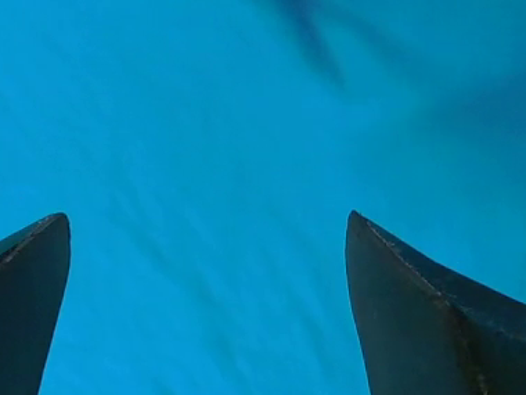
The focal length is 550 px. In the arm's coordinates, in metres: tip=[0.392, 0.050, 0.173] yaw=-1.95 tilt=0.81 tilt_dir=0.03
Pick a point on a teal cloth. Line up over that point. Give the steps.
Teal cloth: pixel (346, 21)
Spot straight below the gripper: (333, 153)
Error right in the picture ≈ 0.005 m
Error up in the picture ≈ 0.070 m
Picture right, in the arm's axes = (cos(yaw), sin(yaw)) = (cos(-1.95), sin(-1.95)) = (-0.370, -0.929)
Picture up, in the arm's axes = (-sin(yaw), cos(yaw)) = (0.929, -0.370)
Move = error right × picture right + error up × picture up = 0.005 × (-0.370, -0.929) + 0.070 × (0.929, -0.370) = (0.063, -0.031) m
New position = tip + move = (0.392, 0.050) + (0.063, -0.031) = (0.455, 0.019) m
Distance to move = √(0.063² + (-0.031)²) = 0.070 m
Already lined up (within 0.02 m)? 0.070 ≥ 0.02, so no
